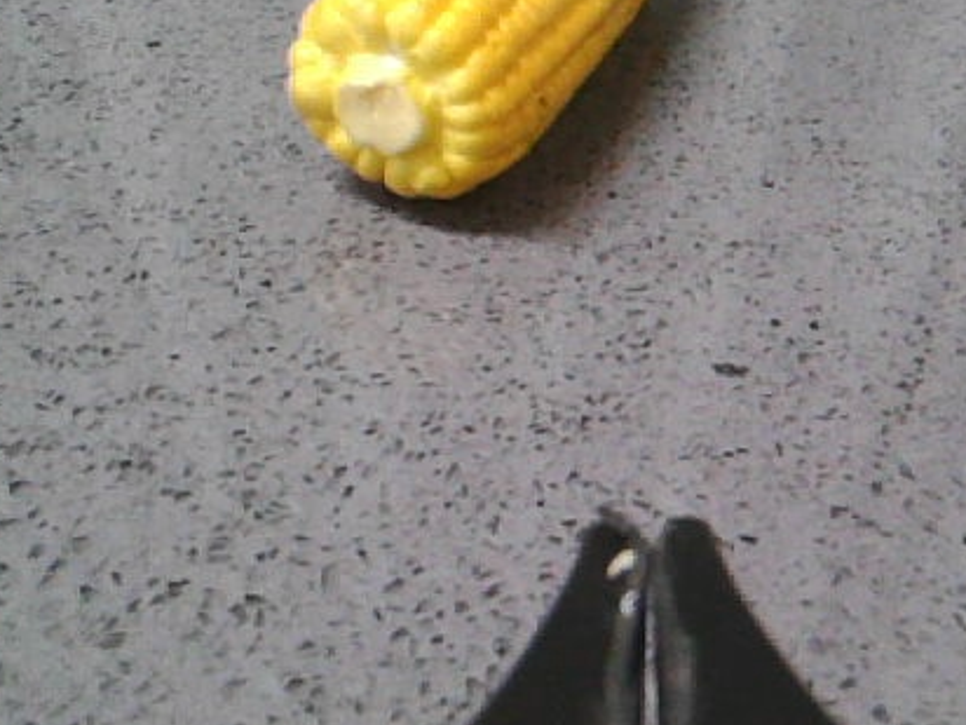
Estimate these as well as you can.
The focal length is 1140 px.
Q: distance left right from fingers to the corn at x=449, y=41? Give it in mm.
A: Something like 35mm left.
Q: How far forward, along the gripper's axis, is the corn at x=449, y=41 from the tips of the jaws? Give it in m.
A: Looks like 0.110m.
